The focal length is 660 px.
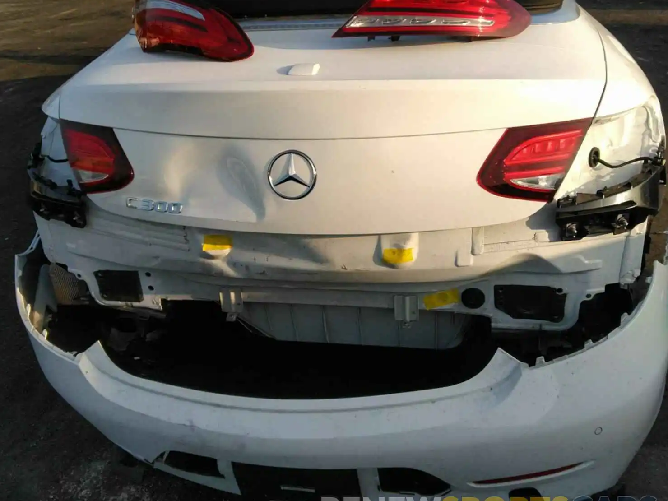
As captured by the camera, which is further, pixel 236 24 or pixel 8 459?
pixel 8 459

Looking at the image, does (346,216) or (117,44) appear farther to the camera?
(117,44)

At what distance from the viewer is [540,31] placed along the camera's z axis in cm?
202

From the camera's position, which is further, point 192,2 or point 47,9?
point 47,9

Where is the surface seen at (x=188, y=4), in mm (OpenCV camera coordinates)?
(-430, -729, 1927)

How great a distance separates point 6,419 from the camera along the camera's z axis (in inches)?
106

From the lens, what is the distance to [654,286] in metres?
1.77

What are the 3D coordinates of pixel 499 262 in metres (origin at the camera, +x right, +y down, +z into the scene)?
(0.42, 0.03, 1.69)

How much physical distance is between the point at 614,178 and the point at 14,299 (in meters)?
3.06

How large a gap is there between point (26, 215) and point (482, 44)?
3.60 metres

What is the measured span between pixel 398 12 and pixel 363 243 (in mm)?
670

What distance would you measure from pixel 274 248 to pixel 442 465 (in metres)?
0.68

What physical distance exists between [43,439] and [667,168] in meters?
4.15

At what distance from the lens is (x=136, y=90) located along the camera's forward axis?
1.73 meters

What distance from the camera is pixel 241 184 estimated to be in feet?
5.43

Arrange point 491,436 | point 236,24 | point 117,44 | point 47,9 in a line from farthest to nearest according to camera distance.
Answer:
point 47,9 > point 117,44 > point 236,24 > point 491,436

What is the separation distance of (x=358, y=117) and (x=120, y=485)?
1621 millimetres

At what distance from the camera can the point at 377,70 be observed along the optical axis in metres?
1.69

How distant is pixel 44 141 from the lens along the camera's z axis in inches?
85.4

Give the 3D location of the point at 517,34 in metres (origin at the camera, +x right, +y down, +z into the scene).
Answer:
(0.54, -0.64, 1.92)

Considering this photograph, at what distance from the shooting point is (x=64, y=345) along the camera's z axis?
210cm

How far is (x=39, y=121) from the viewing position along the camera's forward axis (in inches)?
253

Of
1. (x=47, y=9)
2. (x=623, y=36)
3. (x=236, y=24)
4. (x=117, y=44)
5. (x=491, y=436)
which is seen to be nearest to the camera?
(x=491, y=436)
